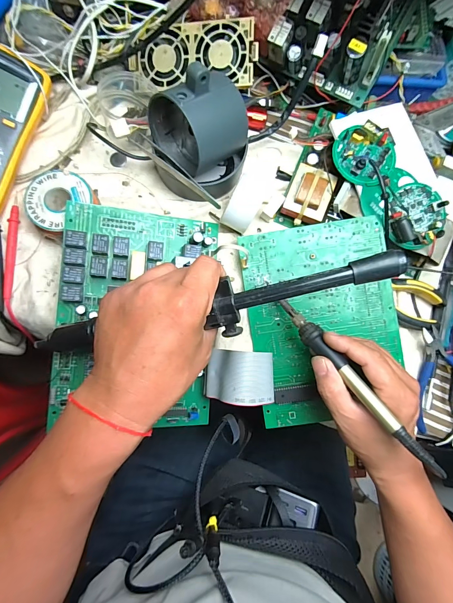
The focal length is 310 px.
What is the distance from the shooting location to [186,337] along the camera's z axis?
207mm

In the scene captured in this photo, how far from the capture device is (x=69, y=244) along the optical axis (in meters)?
0.29

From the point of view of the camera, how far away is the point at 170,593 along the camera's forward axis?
0.27 meters

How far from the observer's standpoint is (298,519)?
0.34 m

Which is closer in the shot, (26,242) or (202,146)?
(202,146)

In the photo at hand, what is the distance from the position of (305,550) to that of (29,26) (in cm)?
65.9

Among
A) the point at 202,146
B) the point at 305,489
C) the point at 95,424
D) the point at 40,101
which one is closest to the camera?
the point at 95,424

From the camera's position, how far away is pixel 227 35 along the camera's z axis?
340mm

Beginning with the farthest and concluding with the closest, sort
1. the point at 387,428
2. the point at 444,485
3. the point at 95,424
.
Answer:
1. the point at 444,485
2. the point at 387,428
3. the point at 95,424

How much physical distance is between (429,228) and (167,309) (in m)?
0.31

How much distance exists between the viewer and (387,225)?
13.45 inches

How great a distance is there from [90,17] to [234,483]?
54.7 cm

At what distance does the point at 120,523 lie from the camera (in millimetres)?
396

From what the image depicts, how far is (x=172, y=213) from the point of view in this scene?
37.0 cm

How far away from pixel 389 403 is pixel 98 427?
0.23 meters

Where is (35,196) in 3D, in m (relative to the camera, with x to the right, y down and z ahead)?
(-0.199, -0.109, 0.323)

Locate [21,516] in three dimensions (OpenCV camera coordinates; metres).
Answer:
(-0.132, 0.138, 0.200)

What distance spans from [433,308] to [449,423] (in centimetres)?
13.8

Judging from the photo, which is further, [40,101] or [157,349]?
[40,101]

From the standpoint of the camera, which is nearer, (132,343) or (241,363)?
(132,343)

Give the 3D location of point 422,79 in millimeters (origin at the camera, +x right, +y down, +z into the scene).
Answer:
(238, -270, 378)

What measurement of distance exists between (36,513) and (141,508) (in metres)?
0.24

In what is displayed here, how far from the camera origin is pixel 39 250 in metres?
0.34
